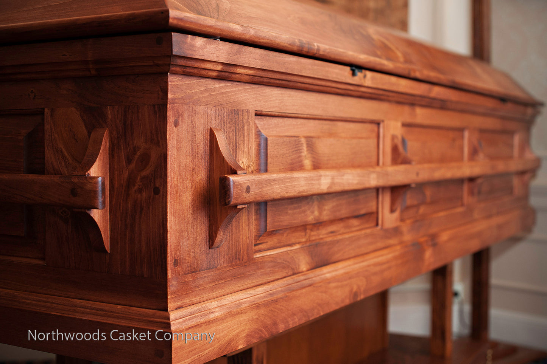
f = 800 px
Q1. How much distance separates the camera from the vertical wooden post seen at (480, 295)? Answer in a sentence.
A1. In camera coordinates, the vertical wooden post seen at (480, 295) has a depth of 3.58 metres.

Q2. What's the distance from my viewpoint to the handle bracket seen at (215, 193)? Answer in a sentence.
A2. In this image, the depth of the handle bracket seen at (215, 193) is roughly 1.57 metres.

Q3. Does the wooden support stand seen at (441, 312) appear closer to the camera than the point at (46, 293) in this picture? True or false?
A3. False

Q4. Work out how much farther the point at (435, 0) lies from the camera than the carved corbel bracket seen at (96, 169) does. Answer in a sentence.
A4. The front-to-back separation from the carved corbel bracket seen at (96, 169) back to the point at (435, 0) is 2.26 metres.

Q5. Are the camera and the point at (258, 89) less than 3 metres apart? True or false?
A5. True

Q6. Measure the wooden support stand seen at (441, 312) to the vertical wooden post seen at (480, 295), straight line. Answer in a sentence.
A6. The distance of the wooden support stand seen at (441, 312) from the vertical wooden post seen at (480, 295) is about 0.84 metres.

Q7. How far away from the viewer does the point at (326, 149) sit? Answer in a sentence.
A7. From the lens, the point at (326, 149) is about 1.88 metres away.

